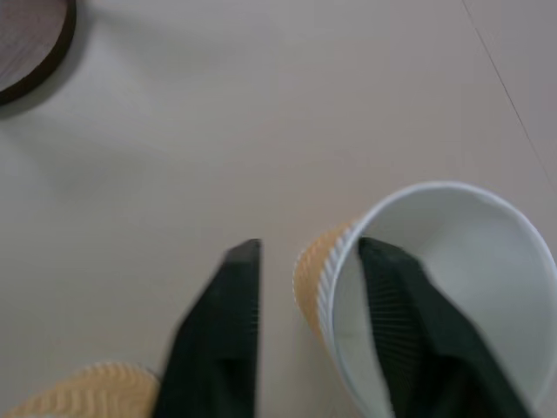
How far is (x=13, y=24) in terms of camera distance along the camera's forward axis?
15.5cm

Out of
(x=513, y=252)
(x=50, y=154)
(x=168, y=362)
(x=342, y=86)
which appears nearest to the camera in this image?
(x=168, y=362)

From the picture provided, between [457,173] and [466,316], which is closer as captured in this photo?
[466,316]

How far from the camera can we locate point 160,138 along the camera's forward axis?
170 mm

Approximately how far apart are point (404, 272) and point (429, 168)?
0.488ft

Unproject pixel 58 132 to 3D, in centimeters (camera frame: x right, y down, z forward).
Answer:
(-10.2, -3.6, 16.1)

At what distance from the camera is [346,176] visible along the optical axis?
0.191 metres

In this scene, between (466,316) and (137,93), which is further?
(137,93)

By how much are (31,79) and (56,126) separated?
0.023 metres

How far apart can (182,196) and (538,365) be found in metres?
0.149

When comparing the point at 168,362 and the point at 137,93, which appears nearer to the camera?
the point at 168,362

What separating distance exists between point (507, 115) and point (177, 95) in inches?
8.12

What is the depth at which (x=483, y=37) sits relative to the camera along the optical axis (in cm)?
22.2

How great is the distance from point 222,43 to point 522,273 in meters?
0.170

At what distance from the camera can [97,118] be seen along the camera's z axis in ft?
0.543

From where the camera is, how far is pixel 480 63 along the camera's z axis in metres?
0.220

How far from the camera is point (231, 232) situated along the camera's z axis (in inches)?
6.80

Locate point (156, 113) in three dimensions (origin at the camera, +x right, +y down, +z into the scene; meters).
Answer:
(-0.059, -0.048, 0.171)

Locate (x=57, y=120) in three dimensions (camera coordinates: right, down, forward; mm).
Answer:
(-103, -42, 162)

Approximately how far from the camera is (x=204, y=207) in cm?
17.1

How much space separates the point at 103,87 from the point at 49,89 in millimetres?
24

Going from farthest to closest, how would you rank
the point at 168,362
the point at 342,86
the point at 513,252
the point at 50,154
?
the point at 342,86
the point at 50,154
the point at 513,252
the point at 168,362

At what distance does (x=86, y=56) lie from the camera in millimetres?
167
